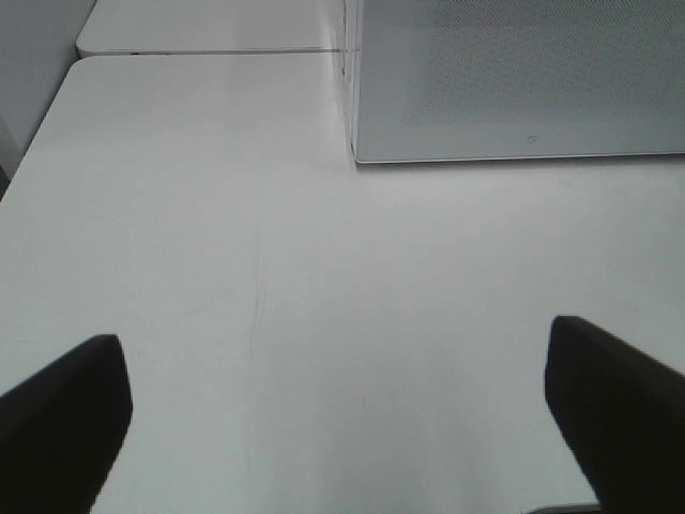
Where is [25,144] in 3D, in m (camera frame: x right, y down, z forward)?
(-0.340, -0.097, 0.575)

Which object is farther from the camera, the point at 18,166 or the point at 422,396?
the point at 18,166

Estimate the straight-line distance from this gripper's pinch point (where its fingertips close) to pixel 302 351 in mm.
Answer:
293

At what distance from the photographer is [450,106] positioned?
488mm

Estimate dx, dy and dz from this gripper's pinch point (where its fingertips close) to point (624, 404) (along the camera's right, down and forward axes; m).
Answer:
(0.050, -0.002, -0.027)

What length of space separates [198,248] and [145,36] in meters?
0.406

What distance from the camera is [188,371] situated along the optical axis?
396 mm

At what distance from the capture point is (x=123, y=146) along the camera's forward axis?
1.888ft

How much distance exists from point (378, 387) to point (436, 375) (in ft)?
0.145

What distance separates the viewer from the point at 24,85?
1.905ft

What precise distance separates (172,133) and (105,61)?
0.192 meters

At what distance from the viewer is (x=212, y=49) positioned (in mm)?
709

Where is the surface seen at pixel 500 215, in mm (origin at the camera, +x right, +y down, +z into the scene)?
(151, -17, 499)

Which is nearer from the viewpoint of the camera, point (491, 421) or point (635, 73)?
point (491, 421)

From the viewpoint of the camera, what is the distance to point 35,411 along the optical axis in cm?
8.7

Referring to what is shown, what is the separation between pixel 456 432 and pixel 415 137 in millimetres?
273

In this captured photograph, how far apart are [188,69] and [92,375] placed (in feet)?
2.091

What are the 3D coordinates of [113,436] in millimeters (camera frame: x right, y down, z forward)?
(-48, 43, 113)

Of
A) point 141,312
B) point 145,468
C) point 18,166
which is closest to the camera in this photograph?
point 145,468

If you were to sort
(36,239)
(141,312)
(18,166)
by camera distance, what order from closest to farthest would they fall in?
(141,312) → (36,239) → (18,166)

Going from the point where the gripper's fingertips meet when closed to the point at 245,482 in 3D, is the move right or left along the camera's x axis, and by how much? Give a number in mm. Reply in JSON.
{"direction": "left", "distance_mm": 61}

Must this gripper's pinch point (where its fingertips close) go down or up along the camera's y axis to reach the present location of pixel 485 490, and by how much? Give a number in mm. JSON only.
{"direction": "down", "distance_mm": 132}

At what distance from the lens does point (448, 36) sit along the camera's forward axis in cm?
43.7

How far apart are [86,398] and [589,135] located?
0.526 m

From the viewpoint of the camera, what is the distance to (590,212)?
19.71 inches

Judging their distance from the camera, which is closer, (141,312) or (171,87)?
(141,312)

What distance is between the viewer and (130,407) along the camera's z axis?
0.123 meters
